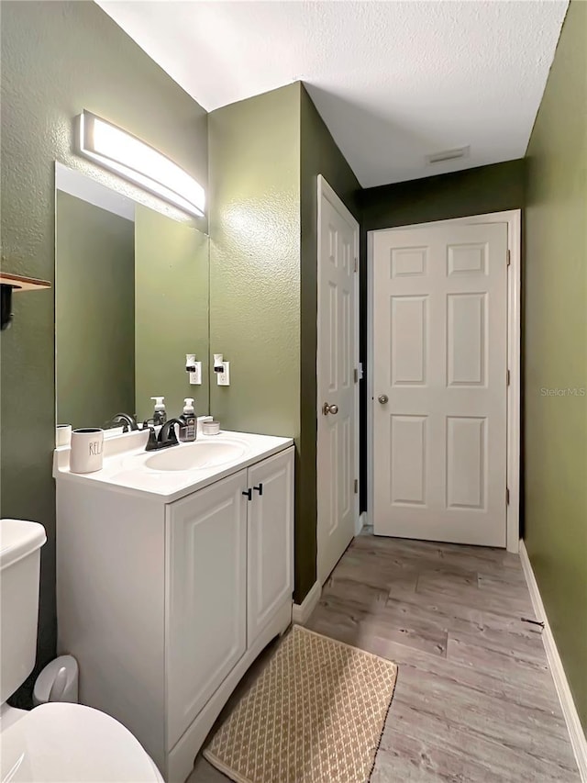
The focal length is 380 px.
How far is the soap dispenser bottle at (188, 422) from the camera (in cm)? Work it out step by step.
Endpoints: (190, 397), (187, 442)
True span ≈ 19.6 cm
Span in the image = sqrt((190 - 187)^2 + (442 - 397)^2) = 45 px
Distance = focal length * true span / span in the image = 380 * 19.6 / 45 = 165.5 cm
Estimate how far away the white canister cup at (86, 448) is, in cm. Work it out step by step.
Endpoints: (86, 428), (86, 474)
True span ≈ 14.2 cm
Span in the image = 474 - 428 = 46 px
Distance = focal length * true span / span in the image = 380 * 14.2 / 46 = 117.3 cm
